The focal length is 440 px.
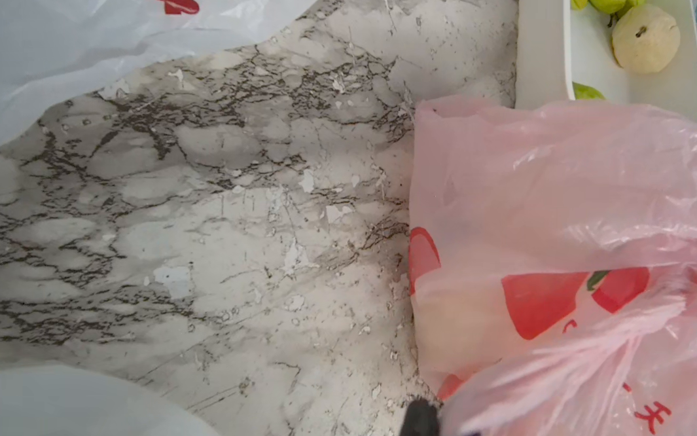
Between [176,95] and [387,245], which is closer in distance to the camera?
[176,95]

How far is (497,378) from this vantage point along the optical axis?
95 millimetres

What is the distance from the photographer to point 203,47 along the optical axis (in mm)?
211

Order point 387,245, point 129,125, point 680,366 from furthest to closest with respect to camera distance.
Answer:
point 387,245, point 129,125, point 680,366

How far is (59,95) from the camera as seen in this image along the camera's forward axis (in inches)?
7.27

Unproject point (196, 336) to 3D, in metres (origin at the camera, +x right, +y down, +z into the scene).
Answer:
(-0.067, 0.050, 0.226)

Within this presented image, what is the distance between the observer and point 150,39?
194mm

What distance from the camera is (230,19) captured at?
0.690 ft

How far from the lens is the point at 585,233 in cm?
14.8

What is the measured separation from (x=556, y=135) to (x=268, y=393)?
0.179 meters

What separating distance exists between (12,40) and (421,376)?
23.2 centimetres

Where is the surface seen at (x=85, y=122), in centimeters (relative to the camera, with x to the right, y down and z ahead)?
(-11.5, -4.2, 21.9)

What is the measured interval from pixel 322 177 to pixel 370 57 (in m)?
0.091

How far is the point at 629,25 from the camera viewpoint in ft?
1.389

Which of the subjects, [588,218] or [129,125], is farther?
[129,125]

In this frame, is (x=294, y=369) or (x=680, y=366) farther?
(x=294, y=369)

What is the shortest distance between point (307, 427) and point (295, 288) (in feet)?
0.211

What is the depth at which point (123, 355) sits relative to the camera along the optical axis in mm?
214

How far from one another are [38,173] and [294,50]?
0.137 metres

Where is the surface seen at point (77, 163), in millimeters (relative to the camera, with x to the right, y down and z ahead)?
(-116, -24, 216)

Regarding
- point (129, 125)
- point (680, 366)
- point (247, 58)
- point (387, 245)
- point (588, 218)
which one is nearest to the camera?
point (680, 366)

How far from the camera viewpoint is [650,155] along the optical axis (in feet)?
0.475

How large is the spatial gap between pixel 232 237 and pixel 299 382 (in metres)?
0.077
